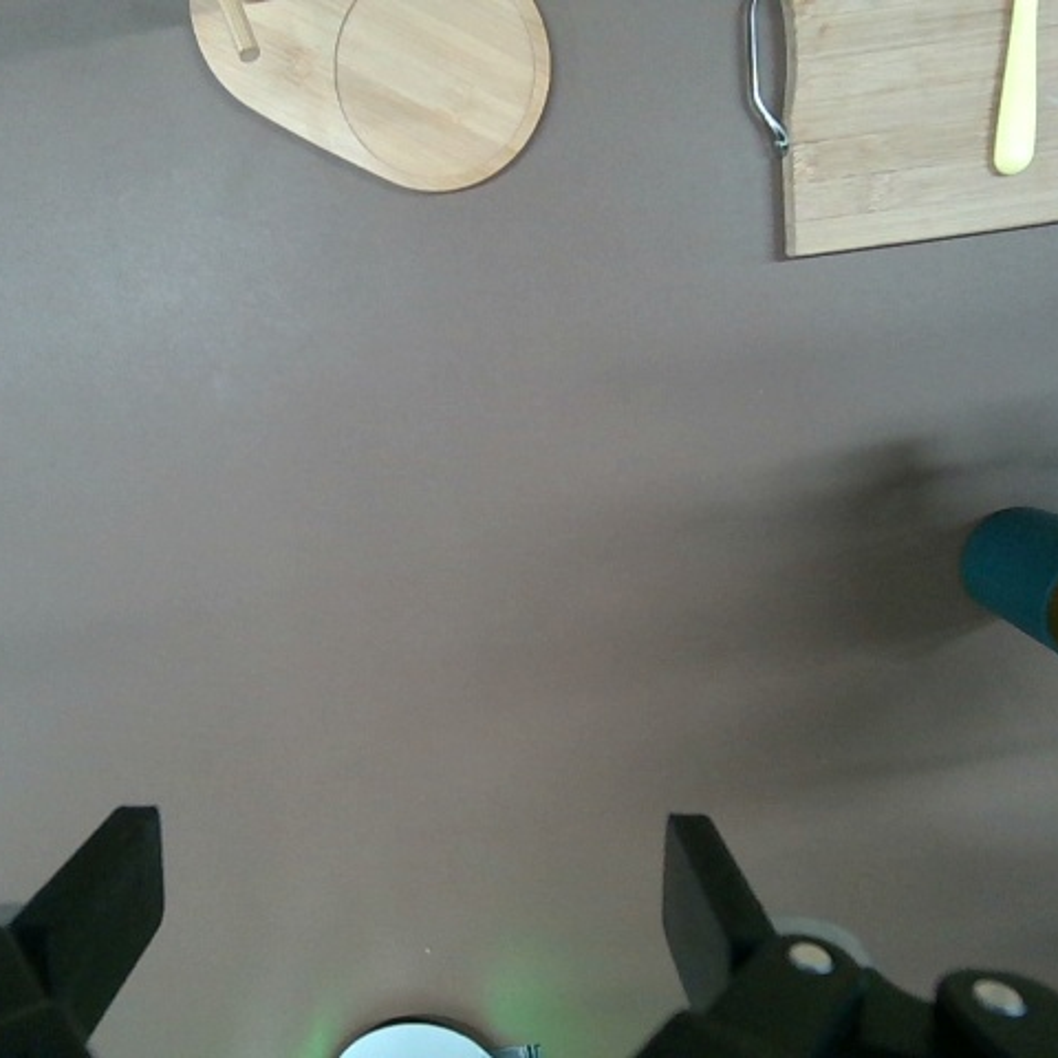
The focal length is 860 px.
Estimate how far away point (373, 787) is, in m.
0.638
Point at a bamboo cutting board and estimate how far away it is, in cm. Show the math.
Position in the image: (415, 89)
Edges: (234, 95), (545, 95)
Span in the image = 545 − 234 = 311 px
Real span ≈ 18.7 cm
Distance from the camera = focal length × real span ÷ span in the image = 860 × 18.7 ÷ 311 = 51.7 cm
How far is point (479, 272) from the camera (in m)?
0.545
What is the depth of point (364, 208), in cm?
53.5
